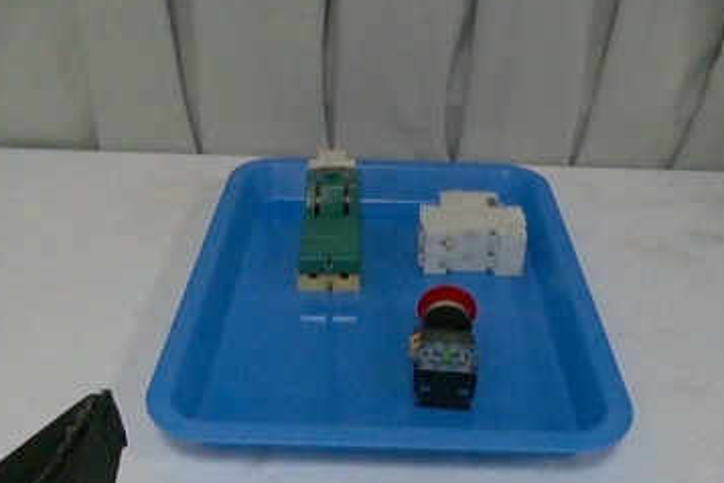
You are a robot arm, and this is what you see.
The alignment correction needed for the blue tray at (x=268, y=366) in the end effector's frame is 6.8 cm to the left and 25.6 cm down.
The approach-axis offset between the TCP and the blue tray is 31.8 cm.
